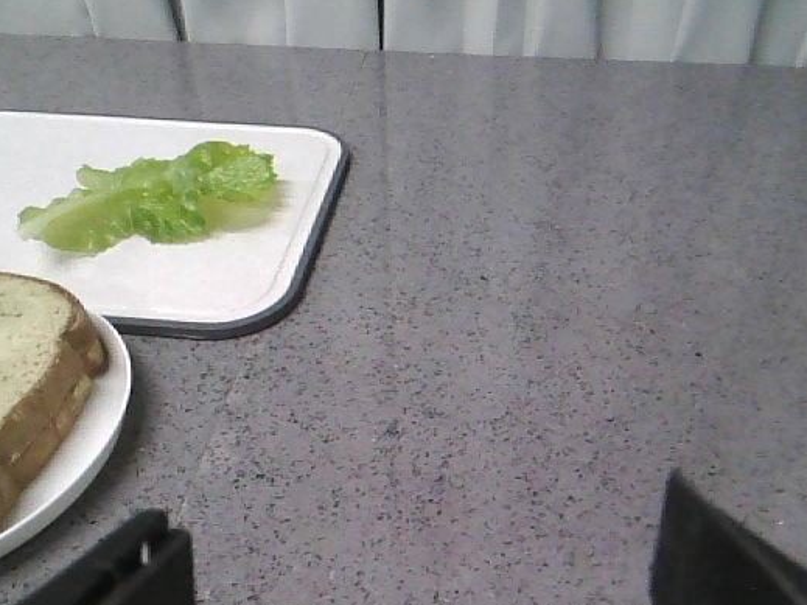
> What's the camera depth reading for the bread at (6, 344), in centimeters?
34.7 centimeters
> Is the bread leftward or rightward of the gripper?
left
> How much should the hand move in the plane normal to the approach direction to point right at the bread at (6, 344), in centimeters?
left: 18.3 centimeters; down: 4.9 centimeters
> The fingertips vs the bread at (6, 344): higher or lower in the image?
lower
